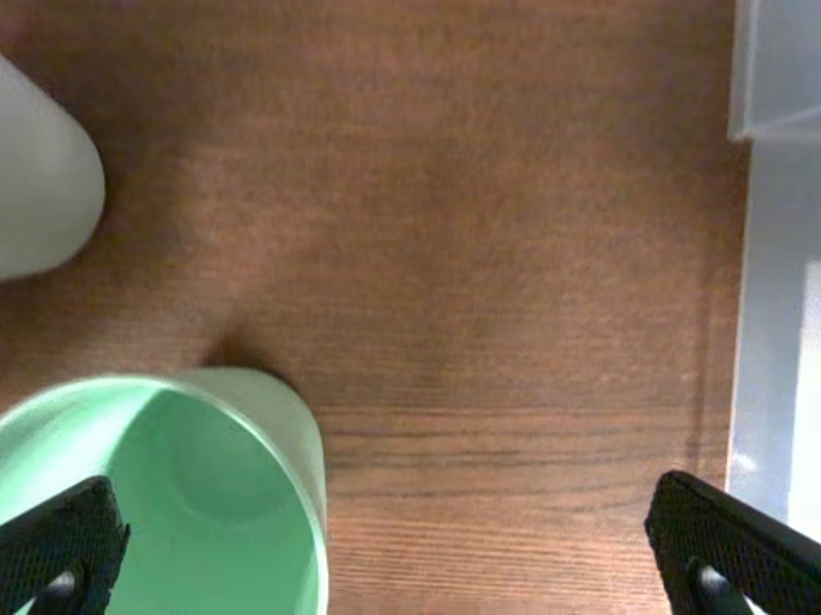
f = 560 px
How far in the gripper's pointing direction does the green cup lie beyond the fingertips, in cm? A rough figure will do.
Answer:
Roughly 8cm
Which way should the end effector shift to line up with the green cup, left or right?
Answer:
Left
